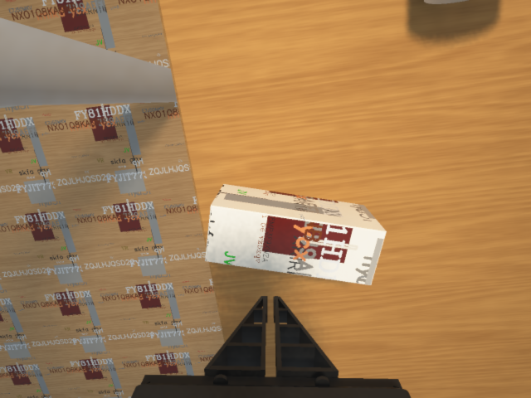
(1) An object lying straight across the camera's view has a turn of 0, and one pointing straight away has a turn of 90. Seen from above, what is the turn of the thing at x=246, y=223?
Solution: 8 deg.
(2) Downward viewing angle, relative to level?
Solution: 72 deg.
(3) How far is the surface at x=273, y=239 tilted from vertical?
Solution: 90 deg.
